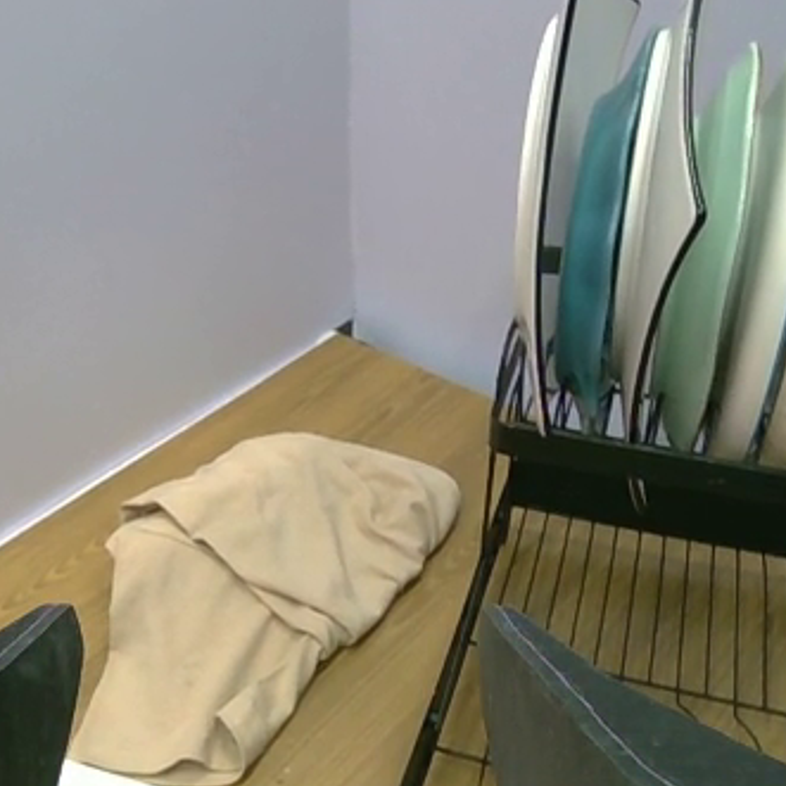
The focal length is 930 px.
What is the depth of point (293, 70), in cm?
80.2
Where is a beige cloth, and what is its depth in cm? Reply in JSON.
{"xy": [264, 559], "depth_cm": 68.8}
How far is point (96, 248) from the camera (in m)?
0.724
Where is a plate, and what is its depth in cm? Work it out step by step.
Pixel: (696, 319)
Edges: (672, 445), (741, 57)
Size in pixels = sqrt((741 - 672)^2 + (445 - 57)^2) = 394 px
True size ≈ 16.9 cm
Depth = focal length * true size / size in pixels = 930 * 16.9 / 394 = 39.9 cm
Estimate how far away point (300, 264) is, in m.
0.915
